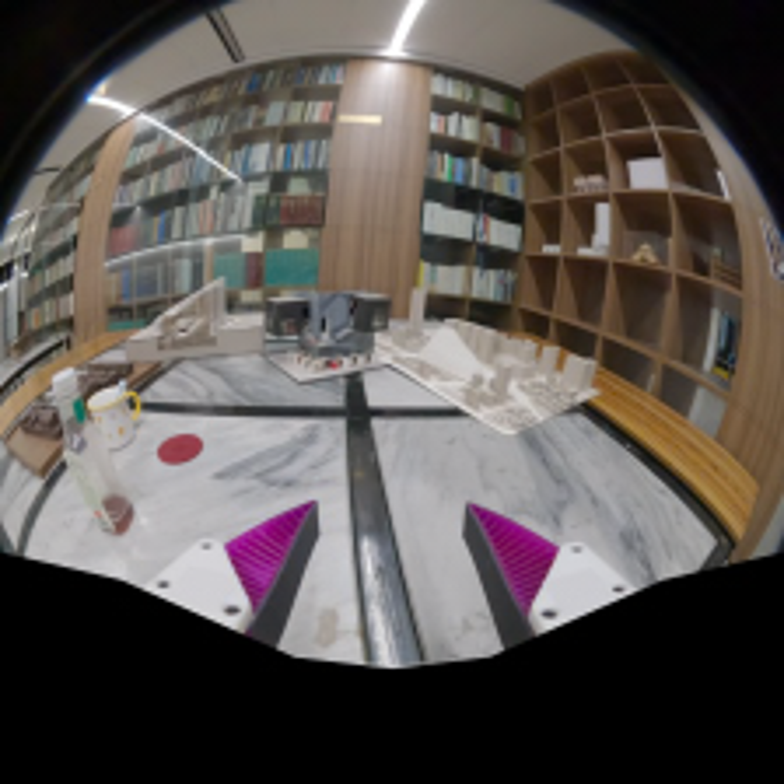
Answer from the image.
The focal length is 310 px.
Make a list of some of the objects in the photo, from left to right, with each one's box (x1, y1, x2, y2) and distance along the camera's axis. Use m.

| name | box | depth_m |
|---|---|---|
| white building model | [126, 280, 266, 360] | 0.872 |
| red round coaster | [158, 434, 203, 466] | 0.418 |
| white architectural city model | [378, 290, 598, 434] | 0.809 |

